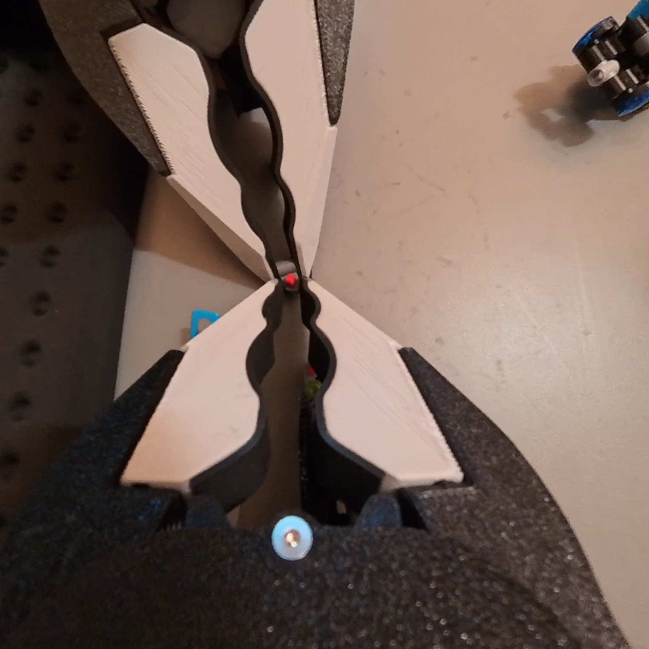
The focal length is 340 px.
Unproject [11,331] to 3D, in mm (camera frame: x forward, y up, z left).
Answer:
(133, -3, 132)

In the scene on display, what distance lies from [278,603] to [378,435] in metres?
0.04

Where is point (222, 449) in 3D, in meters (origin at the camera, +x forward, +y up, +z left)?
(0.068, -0.025, 0.021)

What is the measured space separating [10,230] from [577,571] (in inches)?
8.45

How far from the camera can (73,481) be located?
60 millimetres

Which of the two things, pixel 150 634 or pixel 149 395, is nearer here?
pixel 150 634

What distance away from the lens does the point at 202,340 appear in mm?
95

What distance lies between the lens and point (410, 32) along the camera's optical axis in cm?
19.7

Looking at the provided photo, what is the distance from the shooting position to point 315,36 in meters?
0.11

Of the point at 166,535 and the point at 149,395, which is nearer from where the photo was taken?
the point at 166,535

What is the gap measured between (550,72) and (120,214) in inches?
9.27

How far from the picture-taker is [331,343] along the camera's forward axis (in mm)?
98

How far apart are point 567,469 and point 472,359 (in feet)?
0.18

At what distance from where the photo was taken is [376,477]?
66mm

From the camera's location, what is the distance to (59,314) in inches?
5.36

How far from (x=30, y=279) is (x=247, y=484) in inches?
5.52

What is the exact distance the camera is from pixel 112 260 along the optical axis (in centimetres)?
15.0

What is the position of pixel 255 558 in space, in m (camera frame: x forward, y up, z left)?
(0.049, -0.033, 0.010)

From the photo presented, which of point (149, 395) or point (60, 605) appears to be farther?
point (149, 395)

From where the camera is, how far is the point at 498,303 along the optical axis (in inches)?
6.46

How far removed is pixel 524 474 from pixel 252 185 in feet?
0.54
